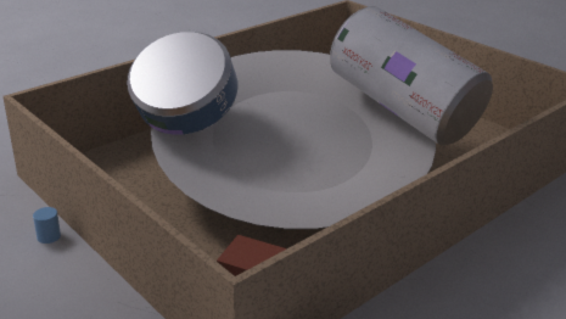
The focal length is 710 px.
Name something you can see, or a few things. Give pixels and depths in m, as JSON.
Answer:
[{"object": "plate", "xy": [295, 146], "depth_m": 0.578}, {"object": "cylinder", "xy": [46, 224], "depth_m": 0.512}, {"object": "can", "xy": [410, 74], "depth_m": 0.542}]

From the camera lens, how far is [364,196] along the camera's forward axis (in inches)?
20.66

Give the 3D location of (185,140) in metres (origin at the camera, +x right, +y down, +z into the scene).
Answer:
(-0.079, -0.015, 0.568)

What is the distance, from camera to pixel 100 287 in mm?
480

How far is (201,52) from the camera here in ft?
1.836

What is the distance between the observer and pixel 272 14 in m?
0.978

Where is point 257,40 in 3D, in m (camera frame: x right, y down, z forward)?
(-0.026, -0.122, 0.721)

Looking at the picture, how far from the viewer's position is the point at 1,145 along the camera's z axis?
645 mm

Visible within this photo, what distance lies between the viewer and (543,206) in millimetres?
577

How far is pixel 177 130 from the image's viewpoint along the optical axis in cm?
55.4

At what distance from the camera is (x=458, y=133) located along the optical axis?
1.832 feet

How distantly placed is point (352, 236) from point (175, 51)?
0.747 feet
